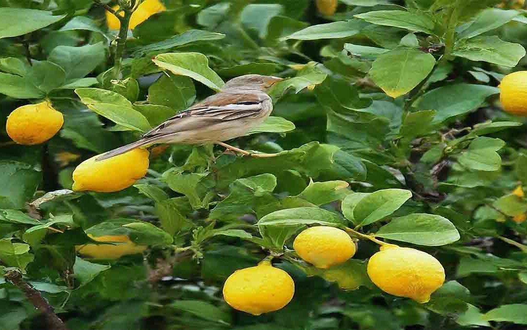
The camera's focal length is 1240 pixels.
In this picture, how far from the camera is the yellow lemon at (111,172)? 1.047 meters.
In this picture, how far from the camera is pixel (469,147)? 1.196 meters.
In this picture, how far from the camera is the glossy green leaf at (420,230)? 1.012 meters.
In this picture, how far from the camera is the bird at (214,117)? 1.106 meters.
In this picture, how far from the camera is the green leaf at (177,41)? 1.189 meters.
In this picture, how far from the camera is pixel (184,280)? 1.223 meters.
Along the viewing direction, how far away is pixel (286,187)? 1.117 meters.
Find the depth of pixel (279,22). 1.311 meters.
